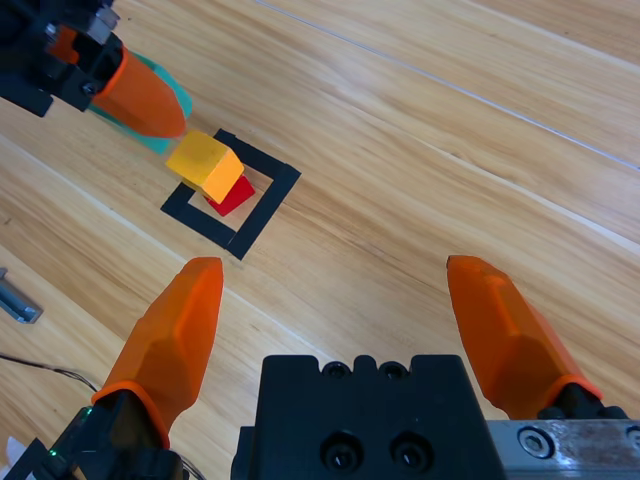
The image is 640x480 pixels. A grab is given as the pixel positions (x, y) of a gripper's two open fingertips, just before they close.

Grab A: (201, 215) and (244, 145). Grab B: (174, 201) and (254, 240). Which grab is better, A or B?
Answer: A

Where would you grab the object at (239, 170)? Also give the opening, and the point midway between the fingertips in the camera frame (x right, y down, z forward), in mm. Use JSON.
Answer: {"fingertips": [[191, 206], [237, 146]], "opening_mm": 65, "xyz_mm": [-90, -62, 335]}

